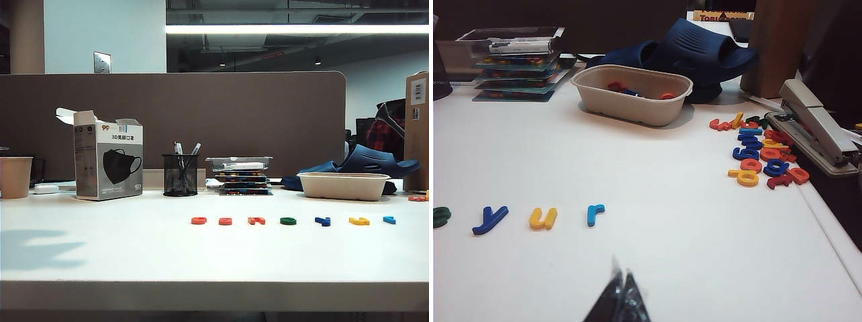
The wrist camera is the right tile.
> What's the span of the beige tray at [635, 100] along its longest direction?
approx. 168 mm
> distance camera the beige tray at [635, 100]
approx. 428 mm
> What's the camera's distance to the stapler at [818, 128]?
approx. 374 mm
